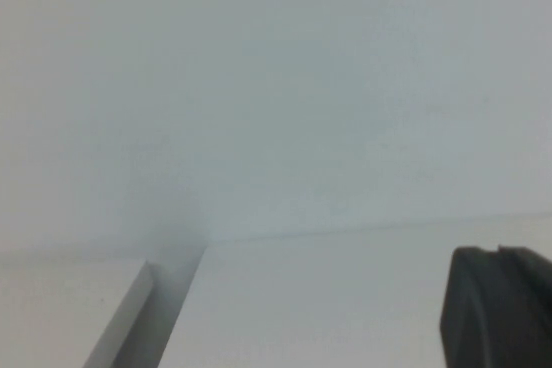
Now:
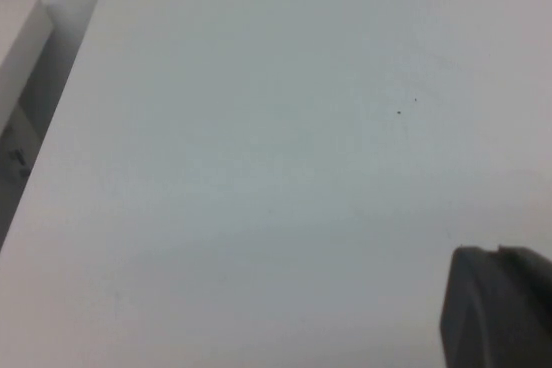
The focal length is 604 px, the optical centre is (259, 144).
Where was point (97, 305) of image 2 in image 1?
out of view
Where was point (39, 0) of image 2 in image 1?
[146, 261]
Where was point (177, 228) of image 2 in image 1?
out of view
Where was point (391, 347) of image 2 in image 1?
out of view
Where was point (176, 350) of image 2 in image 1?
out of view
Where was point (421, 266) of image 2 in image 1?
out of view
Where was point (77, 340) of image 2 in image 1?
out of view
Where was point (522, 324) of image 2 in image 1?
on the gripper
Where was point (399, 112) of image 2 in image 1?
out of view
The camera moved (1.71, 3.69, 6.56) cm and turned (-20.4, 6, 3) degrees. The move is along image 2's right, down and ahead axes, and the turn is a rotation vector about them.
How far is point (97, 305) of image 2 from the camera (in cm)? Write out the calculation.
In image 1: out of view, so can't triangulate
Depth by eye ≈ 27.3 cm
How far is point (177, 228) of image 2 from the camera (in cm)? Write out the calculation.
In image 1: out of view, so can't triangulate
Depth by eye ≈ 30.0 cm
